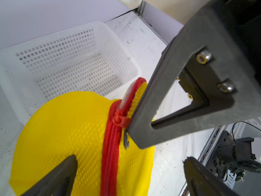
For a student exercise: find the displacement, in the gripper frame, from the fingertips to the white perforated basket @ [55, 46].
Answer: left 25.8 cm, up 6.3 cm, forward 35.2 cm
